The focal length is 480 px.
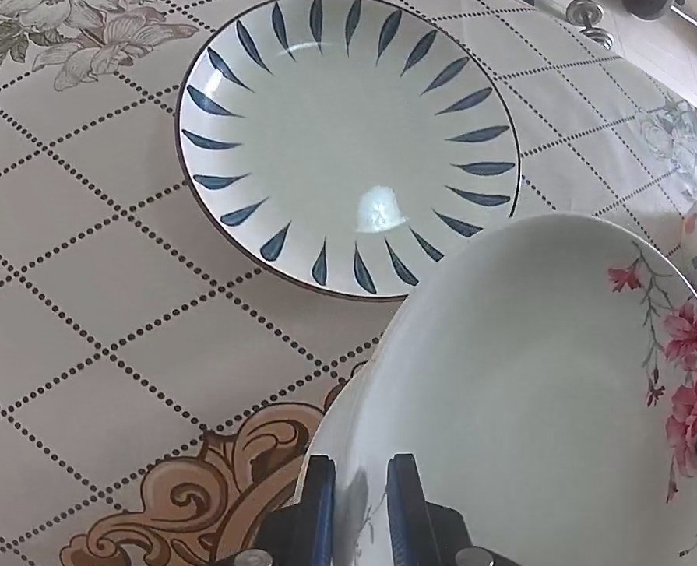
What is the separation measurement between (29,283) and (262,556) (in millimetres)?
192

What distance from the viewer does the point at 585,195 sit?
0.990ft

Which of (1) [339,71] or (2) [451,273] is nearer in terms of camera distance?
(2) [451,273]

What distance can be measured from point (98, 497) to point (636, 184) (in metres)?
0.41

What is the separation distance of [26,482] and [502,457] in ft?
0.70

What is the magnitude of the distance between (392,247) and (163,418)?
0.14m

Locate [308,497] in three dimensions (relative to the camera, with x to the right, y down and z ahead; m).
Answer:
(-0.009, 0.046, 0.095)

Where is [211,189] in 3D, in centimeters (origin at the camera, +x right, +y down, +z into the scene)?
(-6.2, -4.4, 20.9)

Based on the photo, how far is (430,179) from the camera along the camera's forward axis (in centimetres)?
26.1

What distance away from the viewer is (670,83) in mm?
1615

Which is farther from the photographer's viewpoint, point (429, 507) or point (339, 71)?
point (339, 71)

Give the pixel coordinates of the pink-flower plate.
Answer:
(533,390)

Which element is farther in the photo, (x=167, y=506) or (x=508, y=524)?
(x=167, y=506)

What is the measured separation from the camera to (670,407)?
18.0cm

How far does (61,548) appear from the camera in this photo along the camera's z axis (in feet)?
0.57

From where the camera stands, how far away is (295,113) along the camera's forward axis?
246mm

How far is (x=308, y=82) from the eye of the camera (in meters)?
0.25

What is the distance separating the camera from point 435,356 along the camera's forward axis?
148 mm
